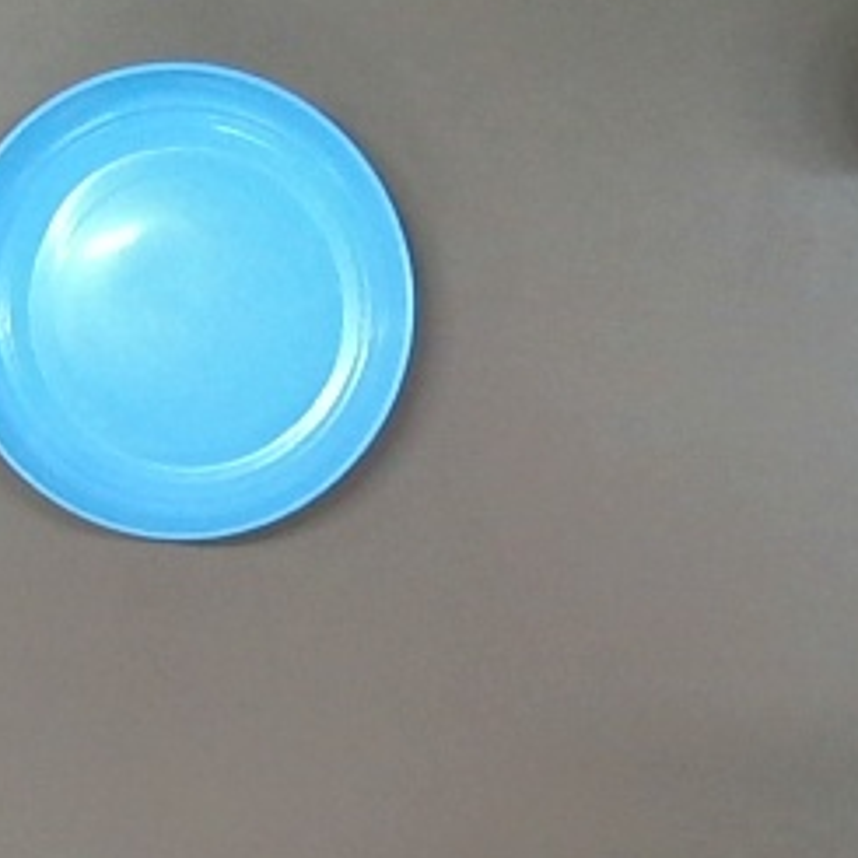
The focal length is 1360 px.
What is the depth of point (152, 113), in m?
0.57
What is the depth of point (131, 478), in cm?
59.7
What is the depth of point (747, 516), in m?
0.61
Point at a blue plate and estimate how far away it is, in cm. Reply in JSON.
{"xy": [180, 295], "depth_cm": 58.8}
